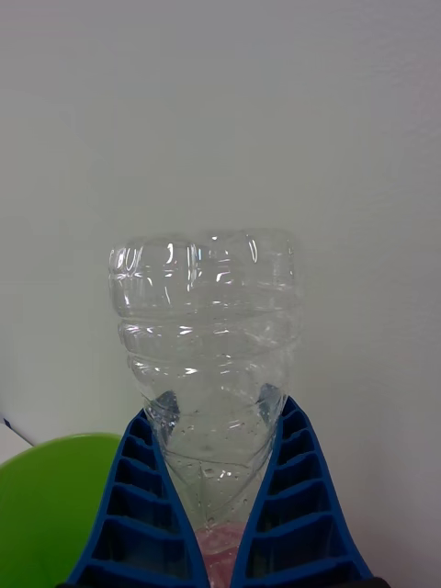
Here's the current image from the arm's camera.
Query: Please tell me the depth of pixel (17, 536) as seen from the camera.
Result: 32.3 cm
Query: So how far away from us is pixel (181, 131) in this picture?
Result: 26.9 cm
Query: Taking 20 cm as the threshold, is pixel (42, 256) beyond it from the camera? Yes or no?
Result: yes
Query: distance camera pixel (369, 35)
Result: 18.2 cm
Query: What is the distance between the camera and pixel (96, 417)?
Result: 49.3 cm
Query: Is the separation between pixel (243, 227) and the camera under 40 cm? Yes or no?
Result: yes
